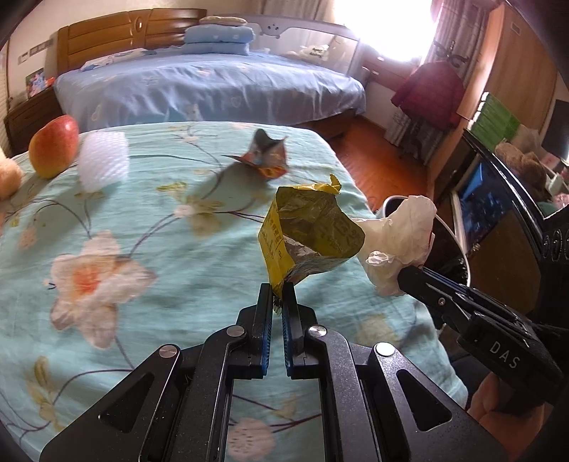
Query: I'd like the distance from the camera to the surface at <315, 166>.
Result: Close to 287 millimeters.
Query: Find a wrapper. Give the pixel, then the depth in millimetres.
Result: <402, 242>, 129 millimeters
